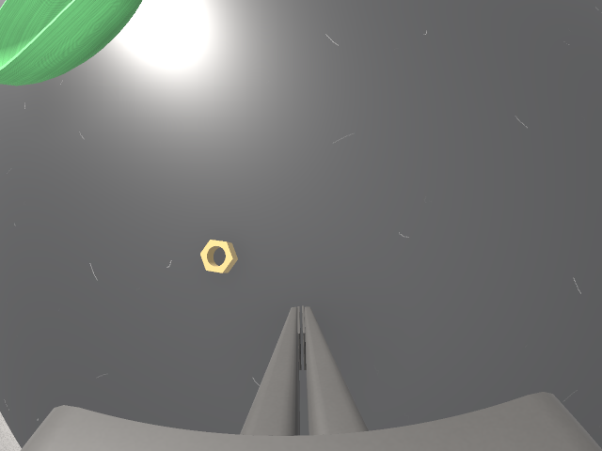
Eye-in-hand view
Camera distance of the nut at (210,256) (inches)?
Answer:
5.0 inches.
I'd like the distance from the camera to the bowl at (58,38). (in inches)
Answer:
4.1 inches.
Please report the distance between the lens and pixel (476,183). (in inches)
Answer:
4.7 inches.
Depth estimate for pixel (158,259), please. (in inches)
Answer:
5.3 inches.
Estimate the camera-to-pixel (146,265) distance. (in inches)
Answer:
5.3 inches.
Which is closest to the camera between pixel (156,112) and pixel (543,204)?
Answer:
Pixel (543,204).
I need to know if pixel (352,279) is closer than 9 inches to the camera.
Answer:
Yes.
